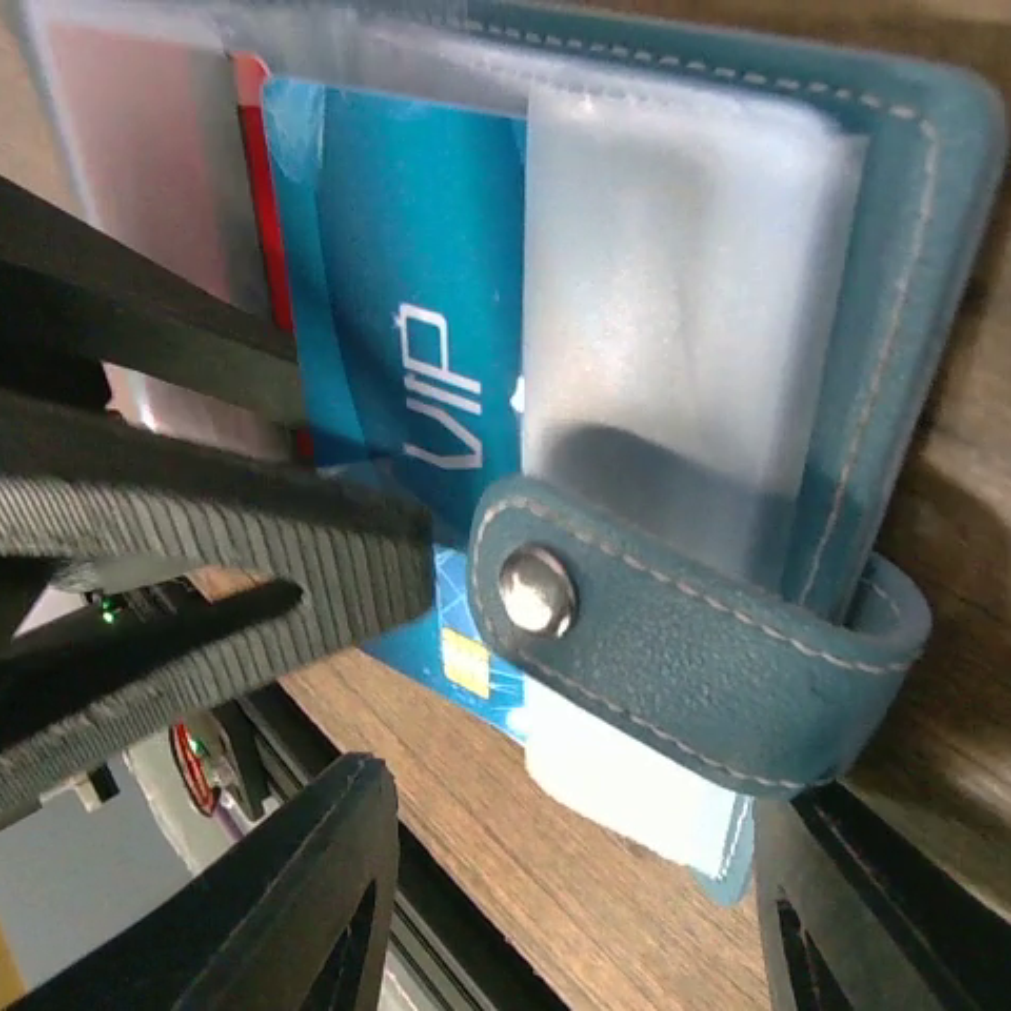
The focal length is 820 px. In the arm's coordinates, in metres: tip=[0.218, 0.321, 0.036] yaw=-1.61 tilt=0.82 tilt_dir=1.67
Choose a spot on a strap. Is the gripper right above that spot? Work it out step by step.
Strap: at (761, 694)
Going straight down, the gripper lands at: (640, 752)
Offset right in the image ~ 0.018 m
Offset up in the image ~ 0.027 m
Image right, in the arm's axes = (cos(yaw), sin(yaw)) = (cos(-1.61), sin(-1.61)) = (-0.039, -0.999)
Image up, in the arm's axes = (-sin(yaw), cos(yaw)) = (0.999, -0.039)
Move = offset right * image right + offset up * image up = 0.018 * (-0.039, -0.999) + 0.027 * (0.999, -0.039) = (0.026, -0.019) m
Target = tip + move = (0.218, 0.321) + (0.026, -0.019) = (0.244, 0.302) m
Length of the move = sqrt(0.026**2 + (-0.019)**2) = 0.032 m
Lined up (within 0.02 m)? 0.032 >= 0.02, so no
